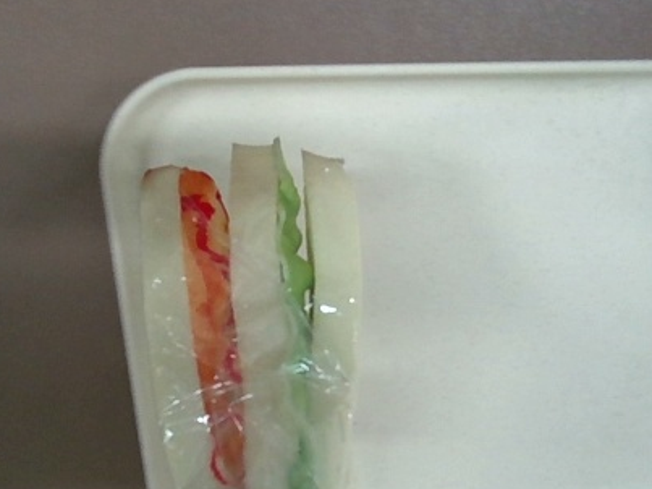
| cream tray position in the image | [576, 363] |
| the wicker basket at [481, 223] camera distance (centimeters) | not visible |
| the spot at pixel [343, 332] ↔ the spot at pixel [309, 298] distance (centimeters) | 1.1 |
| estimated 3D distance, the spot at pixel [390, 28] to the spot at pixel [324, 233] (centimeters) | 9.5 |
